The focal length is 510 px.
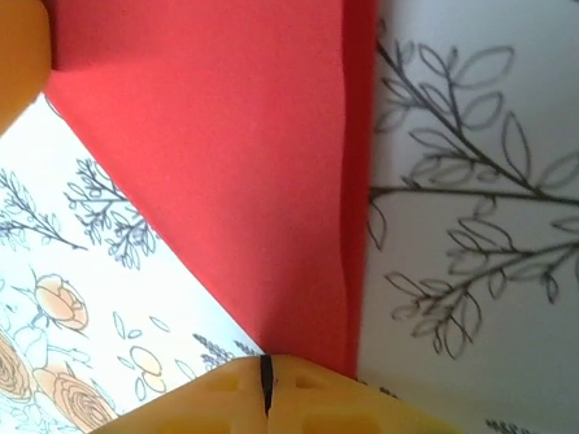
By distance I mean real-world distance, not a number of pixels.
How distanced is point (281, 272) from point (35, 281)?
74 mm

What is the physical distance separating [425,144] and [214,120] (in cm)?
2.9

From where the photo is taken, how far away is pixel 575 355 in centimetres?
6.8

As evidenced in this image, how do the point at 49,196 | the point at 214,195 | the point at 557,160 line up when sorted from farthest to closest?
the point at 49,196, the point at 214,195, the point at 557,160

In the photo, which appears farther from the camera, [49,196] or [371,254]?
[49,196]

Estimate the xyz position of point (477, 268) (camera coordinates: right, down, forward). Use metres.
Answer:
(0.024, 0.007, 0.068)

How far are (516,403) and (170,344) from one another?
6.6 cm

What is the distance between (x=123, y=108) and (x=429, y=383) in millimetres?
65

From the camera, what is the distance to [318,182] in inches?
2.75

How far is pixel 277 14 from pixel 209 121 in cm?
1.9

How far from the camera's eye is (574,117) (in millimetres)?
54

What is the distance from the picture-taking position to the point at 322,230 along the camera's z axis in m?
0.074

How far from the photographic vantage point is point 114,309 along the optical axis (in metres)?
0.111

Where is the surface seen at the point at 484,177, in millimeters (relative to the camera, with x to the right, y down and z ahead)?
(23, -5, 62)

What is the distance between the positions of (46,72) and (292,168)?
4.5 centimetres

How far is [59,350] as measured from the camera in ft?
0.435

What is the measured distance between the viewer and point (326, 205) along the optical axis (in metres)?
0.071

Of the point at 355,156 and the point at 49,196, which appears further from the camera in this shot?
the point at 49,196

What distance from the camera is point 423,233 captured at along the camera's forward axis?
69 millimetres

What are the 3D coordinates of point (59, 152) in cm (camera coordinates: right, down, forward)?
(-4.4, -1.2, 9.4)

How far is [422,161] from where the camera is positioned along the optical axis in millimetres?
64

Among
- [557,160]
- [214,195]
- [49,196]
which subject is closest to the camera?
[557,160]

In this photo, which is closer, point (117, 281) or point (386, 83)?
point (386, 83)
